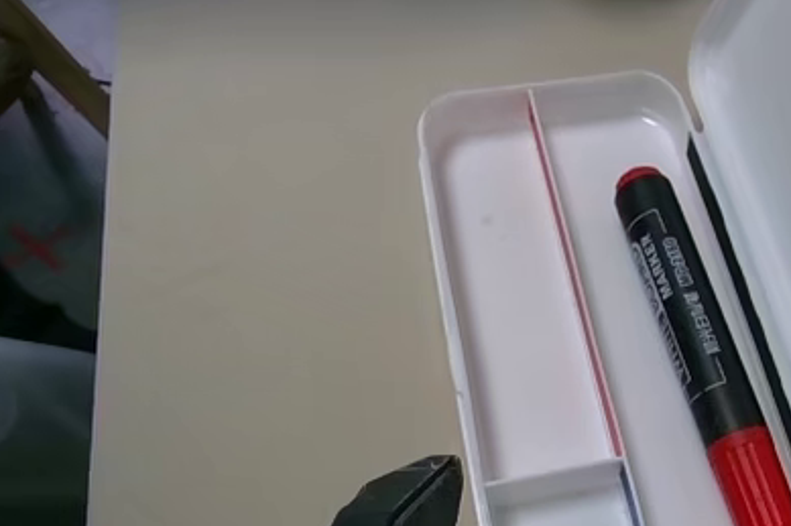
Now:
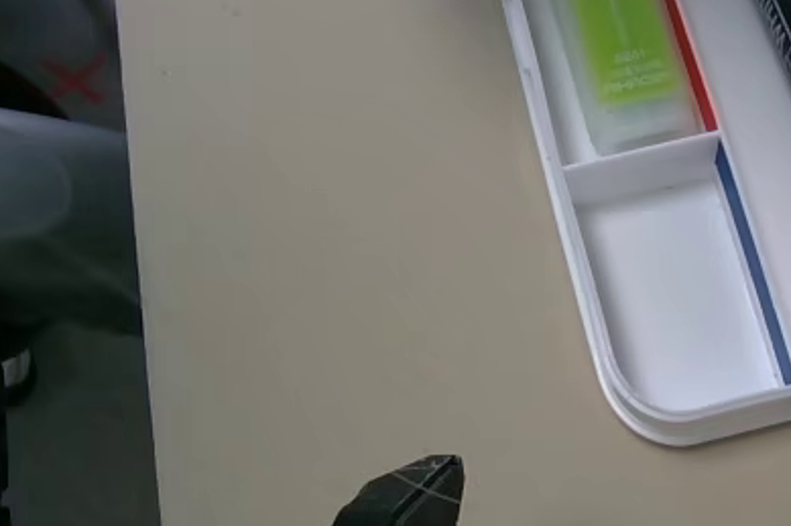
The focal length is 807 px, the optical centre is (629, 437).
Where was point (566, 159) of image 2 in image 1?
[489, 474]
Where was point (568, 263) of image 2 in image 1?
out of view
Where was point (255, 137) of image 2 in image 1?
[214, 431]
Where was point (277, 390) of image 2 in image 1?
out of view
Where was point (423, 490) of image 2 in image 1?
on the gripper
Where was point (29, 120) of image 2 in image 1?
out of view
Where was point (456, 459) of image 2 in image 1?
on the gripper
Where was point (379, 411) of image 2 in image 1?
out of view
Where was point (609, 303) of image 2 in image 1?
out of view
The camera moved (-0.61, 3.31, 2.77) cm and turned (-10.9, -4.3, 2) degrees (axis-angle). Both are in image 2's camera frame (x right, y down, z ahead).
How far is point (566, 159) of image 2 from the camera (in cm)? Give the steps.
In image 1: (489, 474)
Lens distortion: small
Corrected for the turn = (489, 474) rotated by (10.9, 4.3, -2) degrees = (549, 324)
Parallax in y = 324 − 159 = 165 px
Pixels from centre = 324 − 437 = -113 px
Depth = (focal length × move down − pixels from centre × move ahead) ÷ parallax = (807 × 3.31 − (-113) × 2.77) ÷ 165 = (2671.17 − (-313.01)) ÷ 165 = 2984.18 ÷ 165 = 18.1 cm
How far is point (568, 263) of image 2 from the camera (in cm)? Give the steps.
In image 1: out of view, so can't triangulate
Depth by eye ≈ 18.1 cm
